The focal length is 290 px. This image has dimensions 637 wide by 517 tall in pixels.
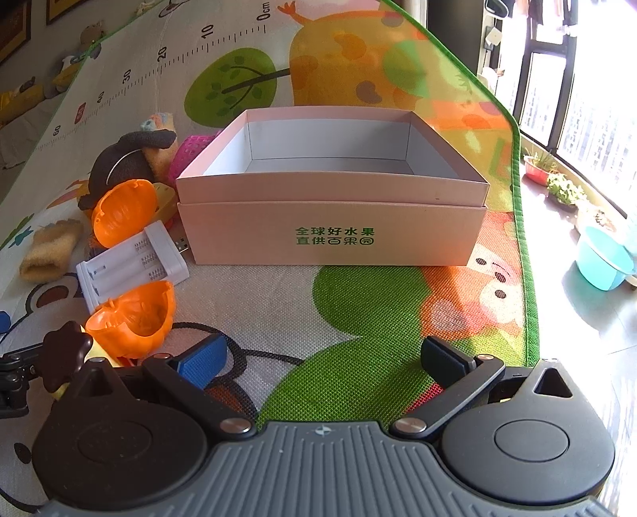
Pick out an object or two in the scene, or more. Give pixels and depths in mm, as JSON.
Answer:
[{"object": "box", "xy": [330, 231], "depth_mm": 179}, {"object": "charger", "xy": [131, 264], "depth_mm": 175}]

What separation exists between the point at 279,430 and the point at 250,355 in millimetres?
102

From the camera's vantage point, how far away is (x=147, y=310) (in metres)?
0.150

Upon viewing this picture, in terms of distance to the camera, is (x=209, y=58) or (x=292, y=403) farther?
(x=209, y=58)

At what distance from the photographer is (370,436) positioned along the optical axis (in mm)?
50

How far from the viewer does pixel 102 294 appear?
0.155 m

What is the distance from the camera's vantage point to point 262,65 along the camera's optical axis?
35.8cm

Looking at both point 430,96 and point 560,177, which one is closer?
point 430,96

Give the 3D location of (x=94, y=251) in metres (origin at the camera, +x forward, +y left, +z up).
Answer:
(0.177, 0.173, 0.012)

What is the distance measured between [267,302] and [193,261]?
0.072 m

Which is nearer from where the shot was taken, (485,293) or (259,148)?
(485,293)

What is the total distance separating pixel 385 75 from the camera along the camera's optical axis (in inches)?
13.74

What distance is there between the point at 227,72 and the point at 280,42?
94mm

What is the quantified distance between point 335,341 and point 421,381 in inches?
1.99

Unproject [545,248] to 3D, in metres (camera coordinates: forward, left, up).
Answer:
(1.132, -1.072, 0.091)

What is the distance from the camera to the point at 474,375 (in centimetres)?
7.4

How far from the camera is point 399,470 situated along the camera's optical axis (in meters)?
0.040

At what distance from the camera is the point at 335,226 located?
6.94 inches
